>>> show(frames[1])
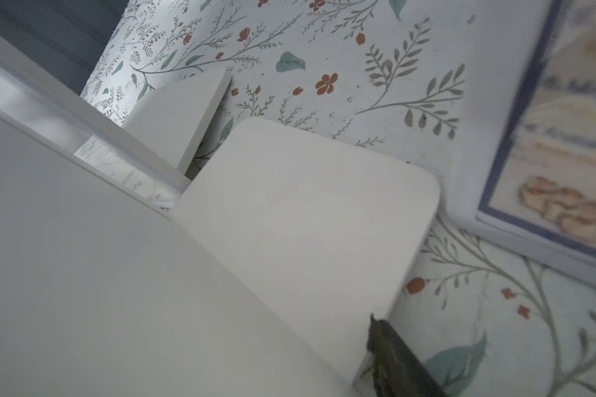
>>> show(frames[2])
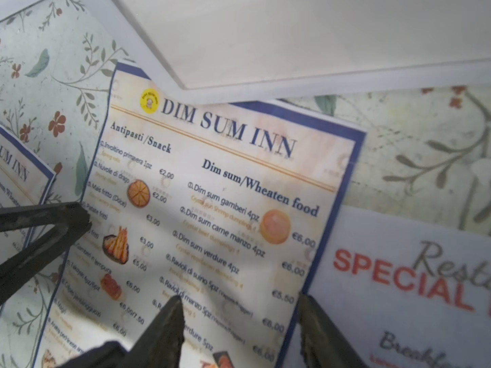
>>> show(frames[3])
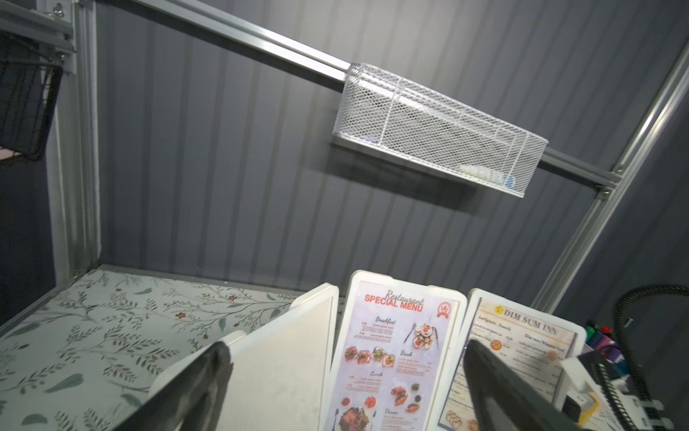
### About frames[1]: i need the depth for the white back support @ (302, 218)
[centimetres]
16.0

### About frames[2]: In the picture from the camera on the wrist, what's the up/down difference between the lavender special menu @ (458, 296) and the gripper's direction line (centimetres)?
1.8 up

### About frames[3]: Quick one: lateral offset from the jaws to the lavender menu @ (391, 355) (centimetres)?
6.0 to the right

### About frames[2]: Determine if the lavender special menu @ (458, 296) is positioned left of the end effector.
No

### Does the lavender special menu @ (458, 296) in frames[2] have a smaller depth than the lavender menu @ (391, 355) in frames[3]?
Yes

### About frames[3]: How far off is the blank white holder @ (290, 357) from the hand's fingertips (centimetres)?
14.1

